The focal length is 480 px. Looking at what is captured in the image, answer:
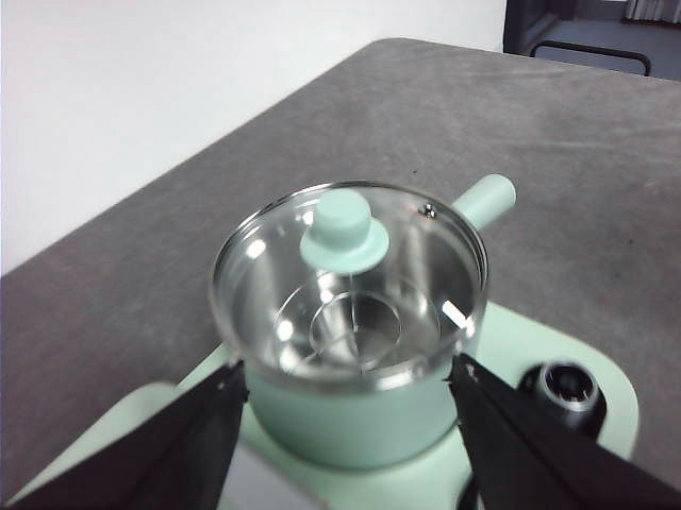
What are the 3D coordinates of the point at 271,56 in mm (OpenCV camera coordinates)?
(-113, -294, 716)

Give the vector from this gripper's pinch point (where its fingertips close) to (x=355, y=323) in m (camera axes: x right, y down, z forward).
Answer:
(0.004, 0.018, 0.216)

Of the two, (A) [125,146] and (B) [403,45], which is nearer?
(A) [125,146]

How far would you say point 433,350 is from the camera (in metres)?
0.232

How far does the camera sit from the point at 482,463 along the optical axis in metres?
0.101

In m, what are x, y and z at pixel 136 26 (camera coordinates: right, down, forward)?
(-0.236, -0.257, 0.541)

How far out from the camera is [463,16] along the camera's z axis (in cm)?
115.4

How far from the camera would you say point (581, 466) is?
7.3 centimetres

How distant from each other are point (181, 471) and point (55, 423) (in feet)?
1.209

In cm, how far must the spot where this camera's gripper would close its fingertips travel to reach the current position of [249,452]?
12.5

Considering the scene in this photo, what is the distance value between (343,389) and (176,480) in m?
0.144

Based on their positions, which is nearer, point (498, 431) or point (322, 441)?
point (498, 431)

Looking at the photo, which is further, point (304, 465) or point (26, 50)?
point (26, 50)

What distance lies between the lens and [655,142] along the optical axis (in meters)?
0.585

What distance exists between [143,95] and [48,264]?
22.1 centimetres

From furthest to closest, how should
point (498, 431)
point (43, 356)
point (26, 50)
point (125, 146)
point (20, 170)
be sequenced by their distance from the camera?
point (125, 146) > point (20, 170) > point (26, 50) > point (43, 356) > point (498, 431)

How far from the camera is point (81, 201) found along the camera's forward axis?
56.1 centimetres

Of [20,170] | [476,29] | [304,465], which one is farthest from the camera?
[476,29]

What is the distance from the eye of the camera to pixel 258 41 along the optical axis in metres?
0.686

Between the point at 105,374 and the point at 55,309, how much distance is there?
0.111 m

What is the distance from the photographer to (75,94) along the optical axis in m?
0.513

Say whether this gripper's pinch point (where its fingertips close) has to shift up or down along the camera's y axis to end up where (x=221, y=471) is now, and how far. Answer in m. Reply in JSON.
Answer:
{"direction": "down", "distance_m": 0.018}

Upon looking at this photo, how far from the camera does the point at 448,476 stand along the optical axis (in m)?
0.274

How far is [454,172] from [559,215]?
0.131 m

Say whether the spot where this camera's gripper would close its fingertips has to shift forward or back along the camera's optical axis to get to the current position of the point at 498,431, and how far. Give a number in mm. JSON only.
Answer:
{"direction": "back", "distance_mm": 33}

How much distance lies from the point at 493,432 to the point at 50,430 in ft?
1.306

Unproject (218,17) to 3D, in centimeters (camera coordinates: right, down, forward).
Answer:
(-16.6, -30.5, 62.0)
